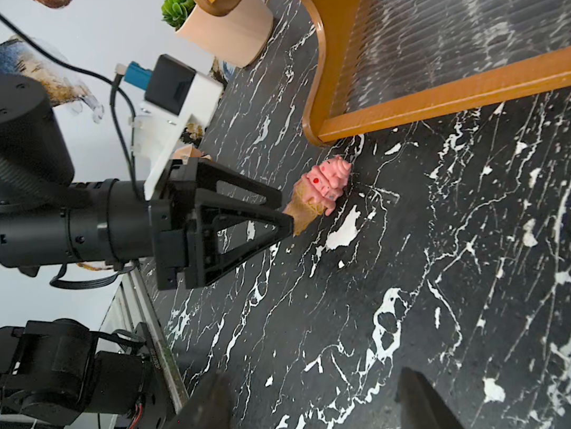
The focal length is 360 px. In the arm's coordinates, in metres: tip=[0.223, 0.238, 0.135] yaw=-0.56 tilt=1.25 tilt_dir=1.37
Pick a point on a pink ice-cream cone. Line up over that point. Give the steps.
Pink ice-cream cone: at (320, 186)
Spot straight below the gripper: (511, 424)
Offset right in the picture ~ -0.091 m
Offset up in the picture ~ 0.158 m
Picture right, in the arm's axes = (cos(yaw), sin(yaw)) = (cos(-0.56), sin(-0.56)) = (0.847, -0.531)
Picture up, in the arm's axes = (-sin(yaw), cos(yaw)) = (0.531, 0.847)
Move = offset right * picture right + offset up * picture up = -0.091 * (0.847, -0.531) + 0.158 * (0.531, 0.847) = (0.007, 0.182) m
Goal = tip + move = (0.223, 0.238) + (0.007, 0.182) = (0.230, 0.420) m
Length of the move = sqrt(0.007**2 + 0.182**2) = 0.182 m
Lined up before the move (within 0.02 m)? 0.182 >= 0.02, so no
